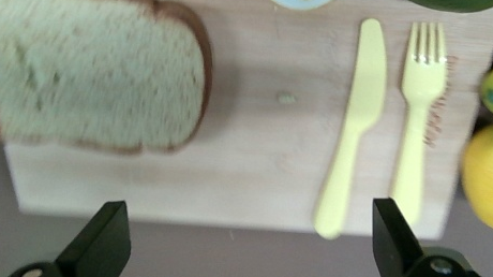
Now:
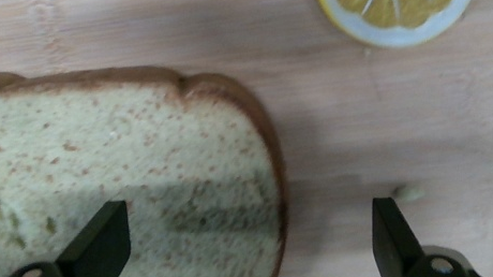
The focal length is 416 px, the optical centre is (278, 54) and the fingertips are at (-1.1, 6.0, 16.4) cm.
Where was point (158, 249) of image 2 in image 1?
[124, 104]
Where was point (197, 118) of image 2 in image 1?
[162, 29]
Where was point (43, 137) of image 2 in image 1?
[59, 22]
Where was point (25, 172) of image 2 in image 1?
[44, 42]
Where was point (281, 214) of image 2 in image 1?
[204, 96]
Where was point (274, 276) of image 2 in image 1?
[194, 131]
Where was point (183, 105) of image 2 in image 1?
[155, 20]
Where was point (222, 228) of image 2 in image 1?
[167, 98]
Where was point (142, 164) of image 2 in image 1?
[122, 51]
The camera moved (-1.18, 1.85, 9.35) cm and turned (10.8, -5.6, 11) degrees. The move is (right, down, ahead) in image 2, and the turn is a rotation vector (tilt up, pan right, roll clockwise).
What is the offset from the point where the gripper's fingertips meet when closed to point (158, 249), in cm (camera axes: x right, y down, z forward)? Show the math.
In image 1: (124, 104)
Lens distortion: small
With the camera's turn undone = (124, 104) rotated by (-10.8, 5.6, -11) degrees = (183, 209)
Shift in y = 209 − 249 = -40 px
Pixels from centre = 209 − 54 = 155 px
Depth = (focal length × move down − pixels from centre × move ahead) ÷ shift = (416 × 1.85 − 155 × 9.35) ÷ (-40) = (769.6 − 1449.25) ÷ (-40) = -679.65 ÷ (-40) = 17.0 cm
Right of the camera = (x − centre x) × depth ÷ focal length = (158 − 278) × 17.0 ÷ 416 = -4.9 cm
Down from the camera = (y − centre y) × depth ÷ focal length = (249 − 54) × 17.0 ÷ 416 = 8.0 cm
From the fingertips = (right, down, depth) − fingertips = (-4.9, 8.0, 17.0) − (-1.1, 6.0, 16.4) = (-3.8, 2.0, 0.6) cm
If I closed now, would that point be between the fingertips? no
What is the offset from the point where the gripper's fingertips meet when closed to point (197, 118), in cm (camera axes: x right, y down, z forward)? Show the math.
In image 1: (162, 29)
Lens distortion: small, but there's too little parallax to triangulate reliably
Estimated depth ≈ 14.9 cm
Right of the camera = (x − centre x) × depth ÷ focal length = (197 − 278) × 14.9 ÷ 416 = -2.9 cm
Down from the camera = (y − centre y) × depth ÷ focal length = (118 − 54) × 14.9 ÷ 416 = 2.3 cm
From the fingertips = (right, down, depth) − fingertips = (-2.9, 2.3, 14.9) − (-1.1, 6.0, 16.4) = (-1.8, -3.7, -1.5) cm
If I closed now, would that point be between the fingertips? no
